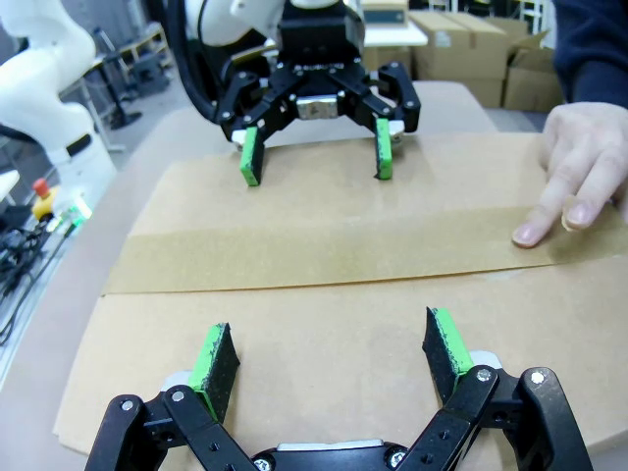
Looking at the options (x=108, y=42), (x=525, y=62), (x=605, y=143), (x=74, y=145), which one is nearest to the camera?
(x=605, y=143)

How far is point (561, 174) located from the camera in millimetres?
176

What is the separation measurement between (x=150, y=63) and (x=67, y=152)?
355.4cm

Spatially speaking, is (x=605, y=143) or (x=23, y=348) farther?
(x=23, y=348)

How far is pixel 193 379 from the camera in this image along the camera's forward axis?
0.105 meters

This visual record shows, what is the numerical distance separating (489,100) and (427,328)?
273.5 cm

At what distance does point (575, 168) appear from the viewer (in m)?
0.171

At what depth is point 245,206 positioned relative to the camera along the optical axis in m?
0.233

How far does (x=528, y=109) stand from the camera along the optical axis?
2320mm

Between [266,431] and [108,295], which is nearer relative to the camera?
[266,431]

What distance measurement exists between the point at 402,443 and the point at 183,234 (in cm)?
17.7

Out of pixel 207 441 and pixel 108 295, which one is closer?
pixel 207 441

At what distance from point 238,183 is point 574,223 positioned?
0.219 metres

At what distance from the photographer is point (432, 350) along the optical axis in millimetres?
129

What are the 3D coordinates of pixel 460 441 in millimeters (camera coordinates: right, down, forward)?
(33, 45, 69)

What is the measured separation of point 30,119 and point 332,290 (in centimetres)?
58.4

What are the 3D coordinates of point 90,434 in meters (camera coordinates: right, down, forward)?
(-0.101, 0.087, 0.123)

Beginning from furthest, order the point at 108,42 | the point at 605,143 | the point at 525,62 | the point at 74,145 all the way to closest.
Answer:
the point at 108,42, the point at 525,62, the point at 74,145, the point at 605,143

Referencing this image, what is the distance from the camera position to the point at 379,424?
0.401 ft

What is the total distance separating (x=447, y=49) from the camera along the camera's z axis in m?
2.048

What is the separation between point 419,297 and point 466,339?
31 mm

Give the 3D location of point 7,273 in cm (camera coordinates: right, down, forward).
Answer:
(-67.3, 6.8, 57.7)

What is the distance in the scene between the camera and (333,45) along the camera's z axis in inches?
9.49
